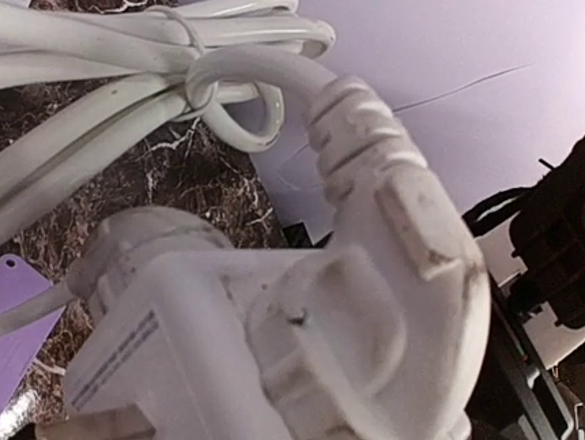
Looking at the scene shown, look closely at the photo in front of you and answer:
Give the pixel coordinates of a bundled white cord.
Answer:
(29,83)

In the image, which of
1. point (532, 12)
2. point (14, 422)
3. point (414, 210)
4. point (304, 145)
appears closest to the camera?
point (414, 210)

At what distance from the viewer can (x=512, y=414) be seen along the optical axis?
118mm

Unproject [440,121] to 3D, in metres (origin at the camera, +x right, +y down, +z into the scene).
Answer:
(0.214, -0.139, 0.641)

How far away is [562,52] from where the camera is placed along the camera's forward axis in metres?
0.543

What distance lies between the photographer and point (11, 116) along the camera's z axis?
0.955 ft

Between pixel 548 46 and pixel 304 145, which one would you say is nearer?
pixel 548 46

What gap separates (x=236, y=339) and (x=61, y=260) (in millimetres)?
294

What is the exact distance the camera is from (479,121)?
0.628 meters

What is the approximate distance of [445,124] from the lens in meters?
0.642

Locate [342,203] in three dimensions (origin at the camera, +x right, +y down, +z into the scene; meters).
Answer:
(0.007, -0.002, 0.065)

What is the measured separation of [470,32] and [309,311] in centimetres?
61.8

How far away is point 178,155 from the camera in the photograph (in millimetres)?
483

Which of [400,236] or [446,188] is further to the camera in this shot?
[446,188]

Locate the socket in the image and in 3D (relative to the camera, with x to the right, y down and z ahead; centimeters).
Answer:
(185, 424), at (-1.5, 2.9, 6.1)

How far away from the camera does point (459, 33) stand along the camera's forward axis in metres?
0.571

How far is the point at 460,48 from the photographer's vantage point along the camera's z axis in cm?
58.1

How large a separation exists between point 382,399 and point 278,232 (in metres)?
0.611

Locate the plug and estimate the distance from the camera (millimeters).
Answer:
(369, 328), 58 millimeters
